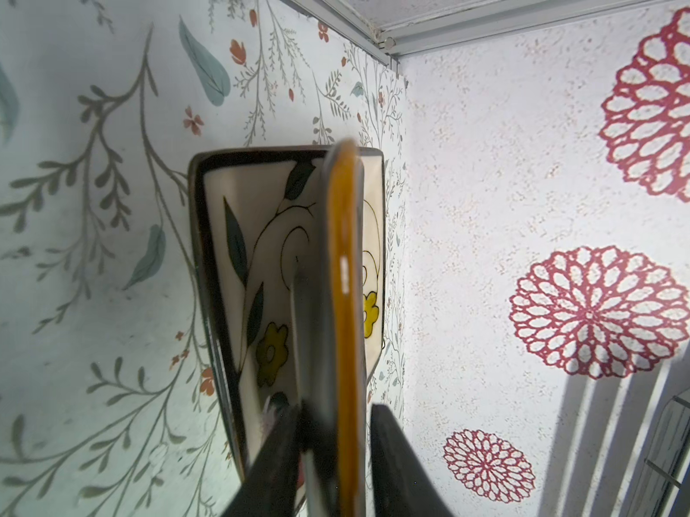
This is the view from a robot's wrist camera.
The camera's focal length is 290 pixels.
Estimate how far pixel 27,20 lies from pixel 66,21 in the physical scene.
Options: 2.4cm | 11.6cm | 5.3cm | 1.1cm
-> 1.1cm
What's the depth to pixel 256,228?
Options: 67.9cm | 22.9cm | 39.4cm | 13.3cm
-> 13.3cm
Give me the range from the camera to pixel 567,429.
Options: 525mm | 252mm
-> 525mm
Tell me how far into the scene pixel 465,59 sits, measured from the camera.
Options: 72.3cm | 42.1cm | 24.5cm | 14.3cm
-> 42.1cm
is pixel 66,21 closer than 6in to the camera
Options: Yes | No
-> Yes
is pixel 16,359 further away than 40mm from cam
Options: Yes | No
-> Yes
